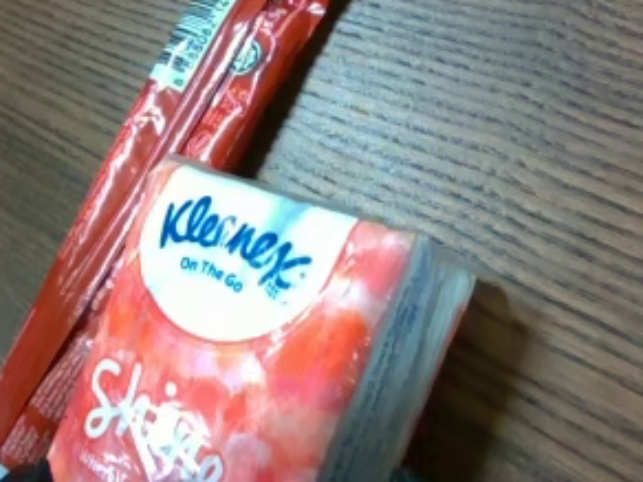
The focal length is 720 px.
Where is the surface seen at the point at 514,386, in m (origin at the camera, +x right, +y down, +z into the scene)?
(0.029, 0.022, 0.116)

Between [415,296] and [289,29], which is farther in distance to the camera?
[289,29]

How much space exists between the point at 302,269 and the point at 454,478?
4.4 centimetres

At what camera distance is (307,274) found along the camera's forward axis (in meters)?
0.10

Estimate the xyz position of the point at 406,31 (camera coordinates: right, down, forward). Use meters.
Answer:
(0.015, -0.039, 0.137)

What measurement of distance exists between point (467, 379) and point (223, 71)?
7.7cm

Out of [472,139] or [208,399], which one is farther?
[472,139]

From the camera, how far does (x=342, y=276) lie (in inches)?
3.87

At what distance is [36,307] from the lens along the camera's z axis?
0.483ft

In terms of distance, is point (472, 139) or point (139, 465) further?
point (472, 139)

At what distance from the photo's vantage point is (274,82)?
0.469ft

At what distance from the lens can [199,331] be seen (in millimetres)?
106

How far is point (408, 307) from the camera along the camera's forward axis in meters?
0.10

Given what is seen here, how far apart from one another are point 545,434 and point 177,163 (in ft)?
0.23

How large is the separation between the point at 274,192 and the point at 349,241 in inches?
0.63

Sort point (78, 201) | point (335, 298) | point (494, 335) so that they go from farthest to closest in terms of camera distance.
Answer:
point (78, 201), point (494, 335), point (335, 298)

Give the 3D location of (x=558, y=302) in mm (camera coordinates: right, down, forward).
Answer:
(36, 9, 116)

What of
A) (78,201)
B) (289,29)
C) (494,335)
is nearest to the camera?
(494,335)

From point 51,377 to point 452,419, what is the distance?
0.257ft

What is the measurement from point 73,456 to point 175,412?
23mm

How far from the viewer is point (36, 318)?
0.15 m

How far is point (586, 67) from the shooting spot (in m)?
0.12

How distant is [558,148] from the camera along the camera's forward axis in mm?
121
